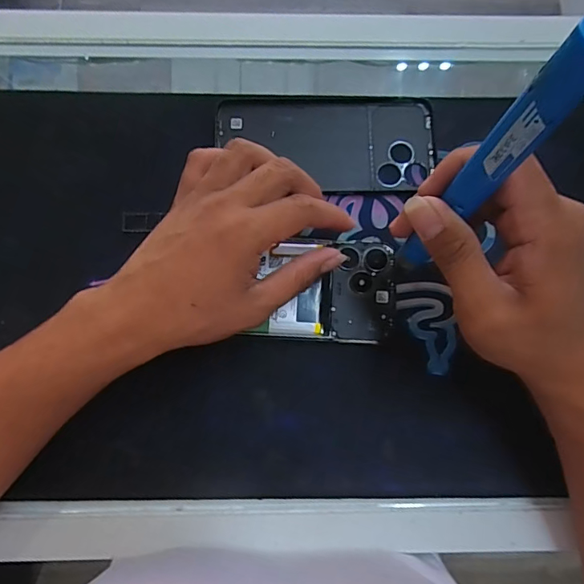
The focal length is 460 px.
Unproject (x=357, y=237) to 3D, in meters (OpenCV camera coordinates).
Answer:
(0.048, -0.040, 0.339)

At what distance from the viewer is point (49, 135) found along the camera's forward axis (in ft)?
1.147

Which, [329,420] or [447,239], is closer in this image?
[447,239]

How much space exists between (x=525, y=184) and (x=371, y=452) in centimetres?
19.8

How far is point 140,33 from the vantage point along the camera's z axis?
0.366 meters

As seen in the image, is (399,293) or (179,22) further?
(179,22)

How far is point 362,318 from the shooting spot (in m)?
0.322

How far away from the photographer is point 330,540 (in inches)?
11.85

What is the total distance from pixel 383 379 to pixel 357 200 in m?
0.132

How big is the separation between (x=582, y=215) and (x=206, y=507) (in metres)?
0.279

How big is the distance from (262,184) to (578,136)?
0.258 meters

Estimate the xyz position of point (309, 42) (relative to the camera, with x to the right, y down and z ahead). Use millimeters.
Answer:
(14, -210, 389)

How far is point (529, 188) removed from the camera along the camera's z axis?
0.214 meters

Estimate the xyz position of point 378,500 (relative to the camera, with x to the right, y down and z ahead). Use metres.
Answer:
(0.058, 0.141, 0.312)

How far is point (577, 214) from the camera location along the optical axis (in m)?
0.215

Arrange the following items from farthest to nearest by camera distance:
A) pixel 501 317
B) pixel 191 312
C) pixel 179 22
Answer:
1. pixel 179 22
2. pixel 191 312
3. pixel 501 317

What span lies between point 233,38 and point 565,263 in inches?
12.04

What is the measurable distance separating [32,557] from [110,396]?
0.112 m

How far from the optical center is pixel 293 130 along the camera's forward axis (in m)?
0.355

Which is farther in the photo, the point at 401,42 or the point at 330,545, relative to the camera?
the point at 401,42

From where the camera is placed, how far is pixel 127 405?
0.307 meters

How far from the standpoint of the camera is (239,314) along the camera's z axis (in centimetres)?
27.4

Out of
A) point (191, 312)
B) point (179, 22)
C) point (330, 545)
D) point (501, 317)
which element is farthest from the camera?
point (179, 22)
